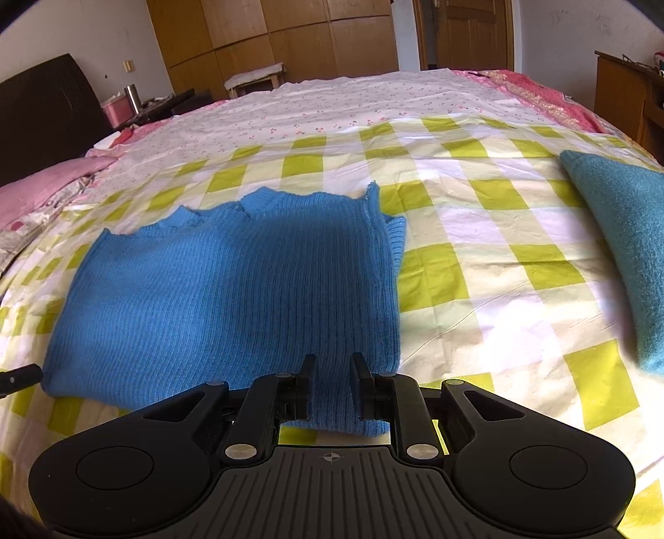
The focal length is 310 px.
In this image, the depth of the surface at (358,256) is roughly 22.1 cm.
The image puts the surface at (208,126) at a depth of 74.2 cm.
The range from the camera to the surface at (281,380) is 9.3 cm.
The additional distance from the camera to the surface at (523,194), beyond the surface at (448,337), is 9.7 cm.
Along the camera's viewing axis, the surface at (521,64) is 186.6 cm out.
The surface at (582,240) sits 22.7 cm from the camera.
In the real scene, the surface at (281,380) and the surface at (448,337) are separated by 13.2 cm, point to point.
